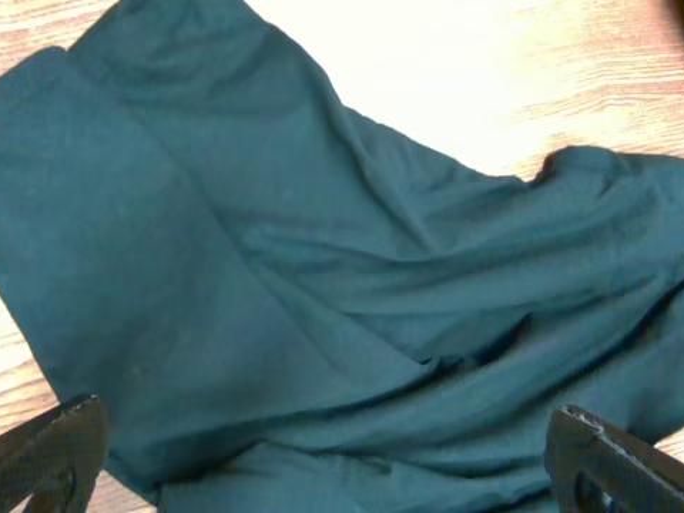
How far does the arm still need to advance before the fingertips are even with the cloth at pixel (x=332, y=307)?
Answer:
21.9 cm.
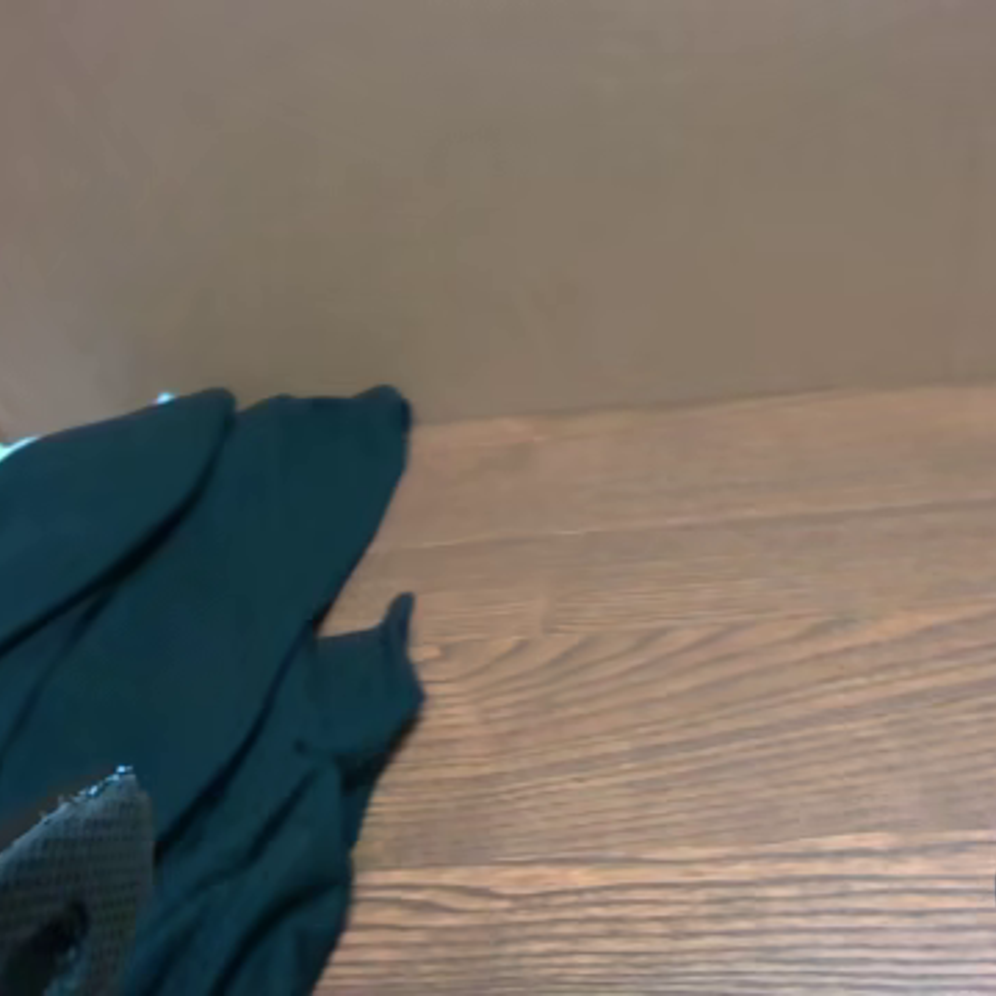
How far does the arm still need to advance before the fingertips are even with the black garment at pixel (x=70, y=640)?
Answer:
24.8 cm.
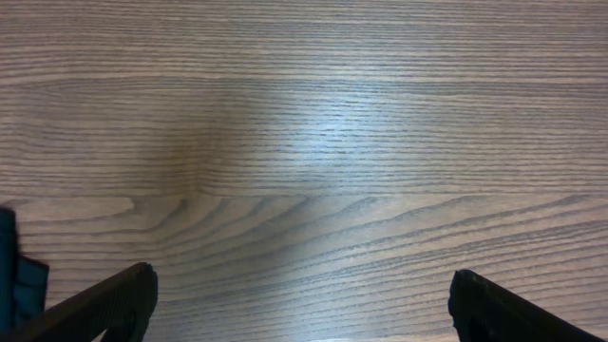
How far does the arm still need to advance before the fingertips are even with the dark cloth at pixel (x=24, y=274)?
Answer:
9.4 cm.
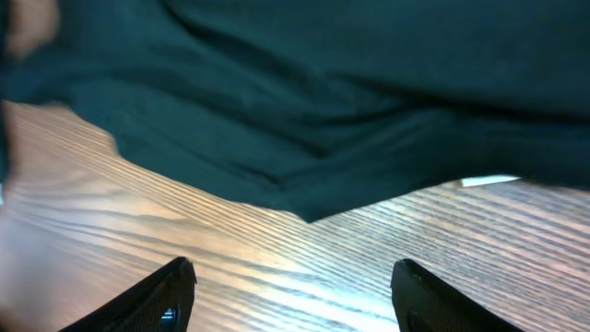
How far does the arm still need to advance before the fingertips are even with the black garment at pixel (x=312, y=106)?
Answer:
9.2 cm.
